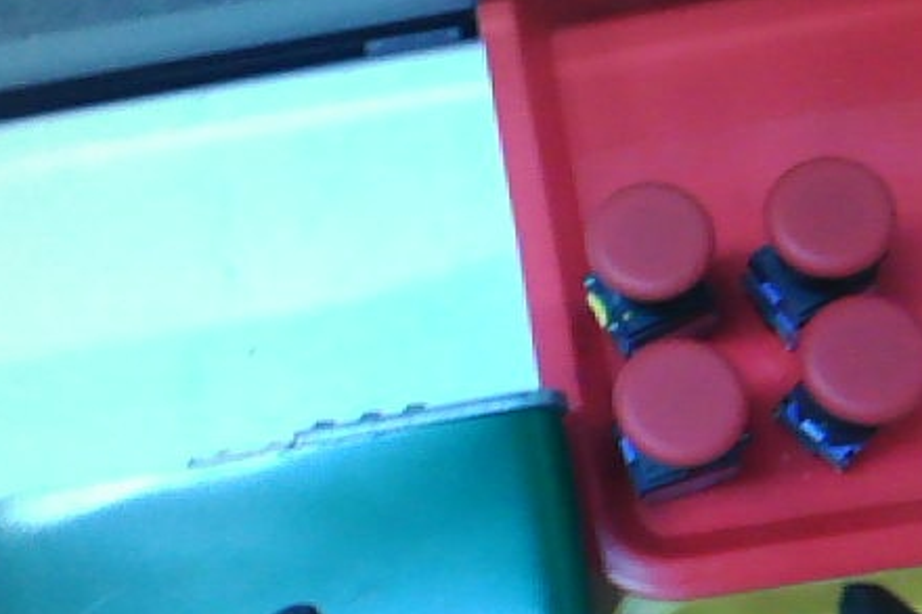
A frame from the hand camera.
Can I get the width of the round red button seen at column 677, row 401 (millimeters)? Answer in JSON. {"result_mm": 37}
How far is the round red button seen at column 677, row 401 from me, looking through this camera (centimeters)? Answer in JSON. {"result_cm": 29.0}
